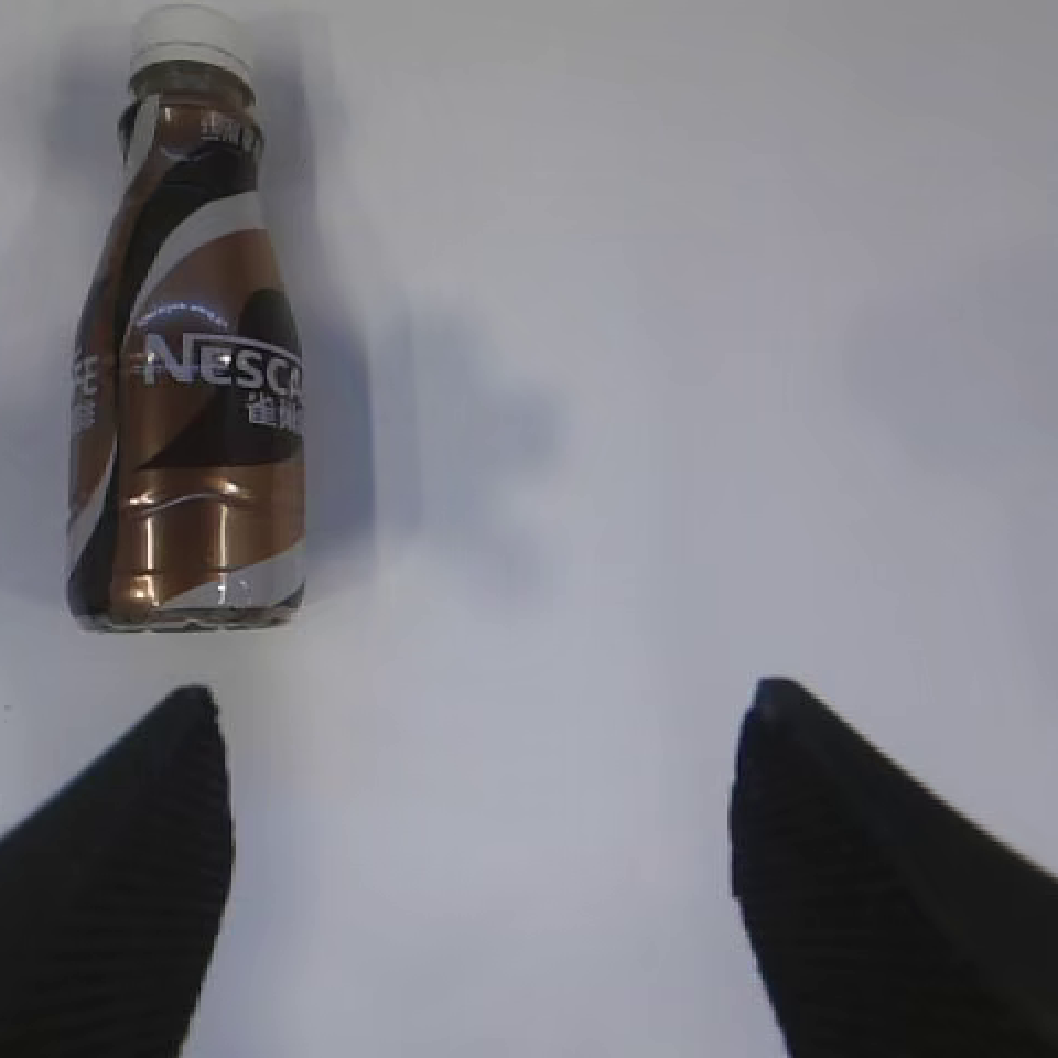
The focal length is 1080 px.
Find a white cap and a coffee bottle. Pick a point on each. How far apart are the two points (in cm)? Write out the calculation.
White cap: at (206, 42), depth ~ 28.7 cm
Coffee bottle: at (186, 527), depth ~ 25.1 cm
Gap across the image ~ 12.7 cm
Depth gap = 28.7 - 25.1 = 3.6 cm
Straight-line distance = sqrt(gap across the image**2 + depth gap**2) = sqrt(12.7**2 + 3.6**2) = 13.2 cm
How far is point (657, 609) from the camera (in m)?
0.317
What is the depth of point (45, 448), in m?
0.309
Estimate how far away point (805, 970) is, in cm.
10.0
